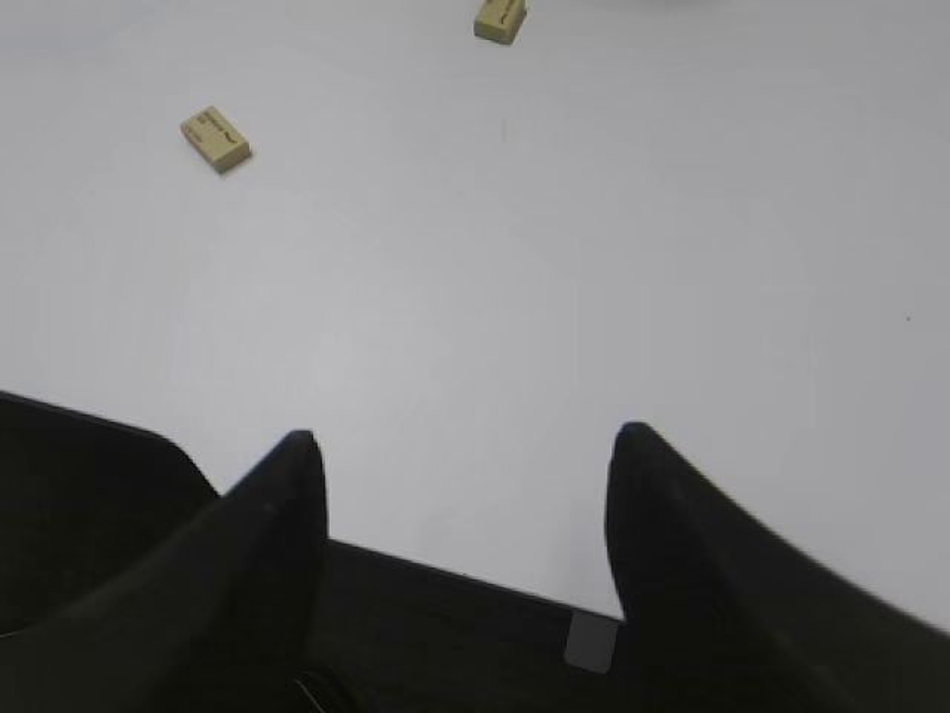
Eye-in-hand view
From the wrist camera, does the eraser at [210, 132] show up left or right of the gripper?
Answer:
Left.
Camera-to-eraser at [210, 132] range? A rough figure will do.
Answer:
Roughly 0.38 m.
Up or down, and how much, to bring the fingers in line with the eraser at [210, 132] in the wrist camera picture? A rough figure will do.
Answer:
Up: 0.01 m.
